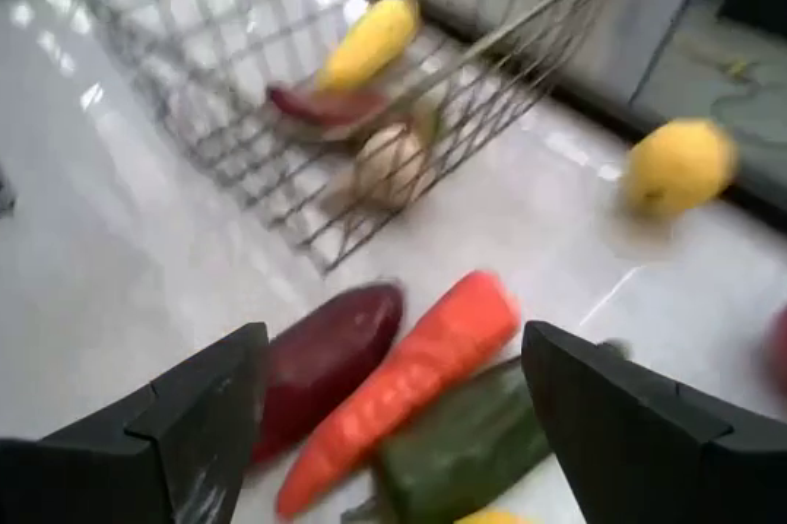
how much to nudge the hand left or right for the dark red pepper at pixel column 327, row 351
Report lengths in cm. 2.2 cm left
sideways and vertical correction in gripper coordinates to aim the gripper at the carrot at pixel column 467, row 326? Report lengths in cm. 4.5 cm right, then 5.2 cm down
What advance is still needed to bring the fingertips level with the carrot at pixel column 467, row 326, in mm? 107 mm
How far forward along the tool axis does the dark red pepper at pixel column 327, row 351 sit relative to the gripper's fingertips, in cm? 10.1 cm
